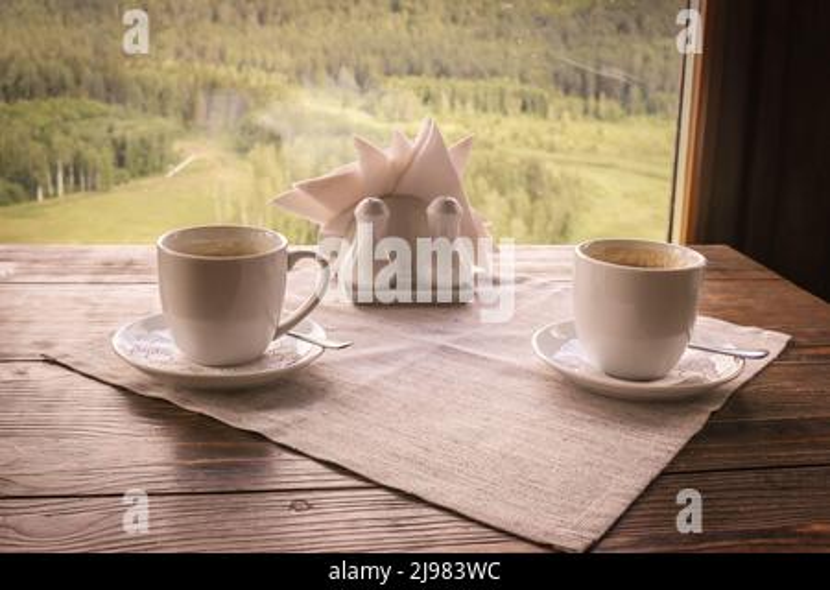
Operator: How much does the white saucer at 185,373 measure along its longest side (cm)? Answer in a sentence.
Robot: The estimate for the length of the white saucer at 185,373 is 13.6 centimeters.
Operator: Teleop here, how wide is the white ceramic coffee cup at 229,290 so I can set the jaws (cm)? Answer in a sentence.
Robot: To grasp the white ceramic coffee cup at 229,290, the gripper must open about 9.1 centimeters.
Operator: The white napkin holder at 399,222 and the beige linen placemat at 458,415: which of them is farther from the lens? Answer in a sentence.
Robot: Of the white napkin holder at 399,222 and the beige linen placemat at 458,415, the one with the larger depth is the white napkin holder.
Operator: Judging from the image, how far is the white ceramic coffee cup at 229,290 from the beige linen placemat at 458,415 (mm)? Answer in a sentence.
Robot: The 3D distance between the white ceramic coffee cup at 229,290 and the beige linen placemat at 458,415 comes to 171 millimeters.
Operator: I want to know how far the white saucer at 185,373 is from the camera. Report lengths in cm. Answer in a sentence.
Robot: The white saucer at 185,373 appears at a camera distance of 99.5 centimeters.
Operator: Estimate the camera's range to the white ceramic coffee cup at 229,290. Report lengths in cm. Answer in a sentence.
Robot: The depth of the white ceramic coffee cup at 229,290 is 100.0 centimeters.
